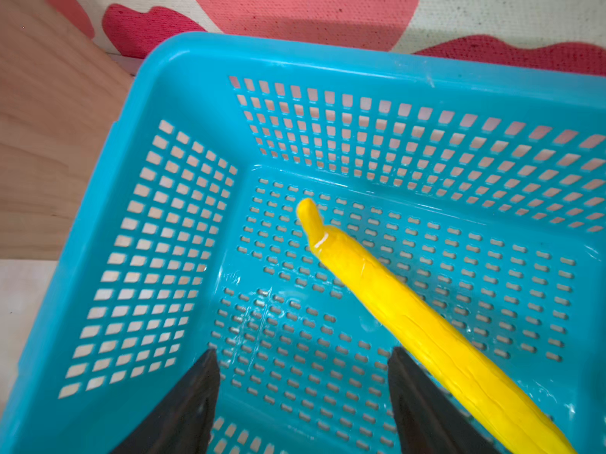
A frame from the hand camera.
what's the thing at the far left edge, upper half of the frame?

It's a brown surface that looks like wood.

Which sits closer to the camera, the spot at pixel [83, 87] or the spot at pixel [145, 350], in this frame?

Between the spot at pixel [83, 87] and the spot at pixel [145, 350], the lens is nearest to the spot at pixel [145, 350].

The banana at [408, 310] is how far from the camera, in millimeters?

In this image, the depth of the banana at [408, 310] is roughly 163 millimetres.

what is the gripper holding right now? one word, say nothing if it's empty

Nothing

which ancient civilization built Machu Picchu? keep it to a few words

The Inca

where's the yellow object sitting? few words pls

in the blue basket

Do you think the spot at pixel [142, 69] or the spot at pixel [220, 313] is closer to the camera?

Looking at the spot at pixel [142, 69] and the spot at pixel [220, 313], the camera sits closer to the spot at pixel [142, 69].

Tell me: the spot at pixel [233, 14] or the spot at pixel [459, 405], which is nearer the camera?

The spot at pixel [233, 14] and the spot at pixel [459, 405] differ in depth, and the closer of them is the spot at pixel [459, 405].

